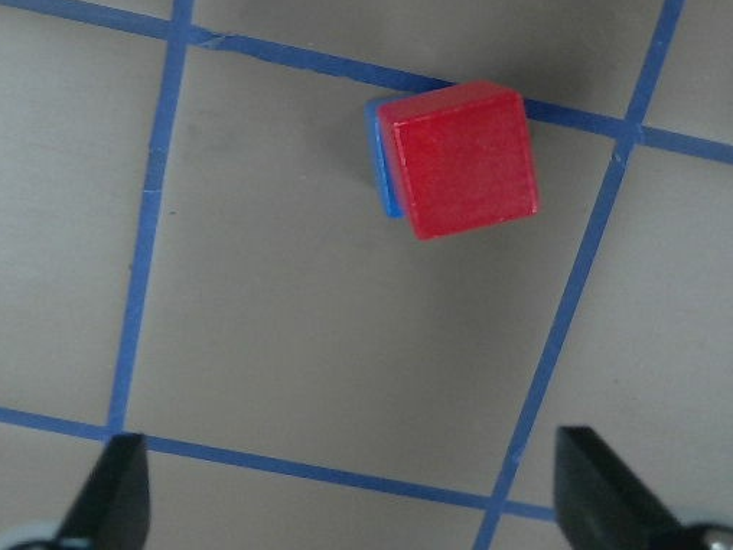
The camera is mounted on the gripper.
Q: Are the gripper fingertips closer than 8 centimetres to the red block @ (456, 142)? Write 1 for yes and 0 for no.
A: 0
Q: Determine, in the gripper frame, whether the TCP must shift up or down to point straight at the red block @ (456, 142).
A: up
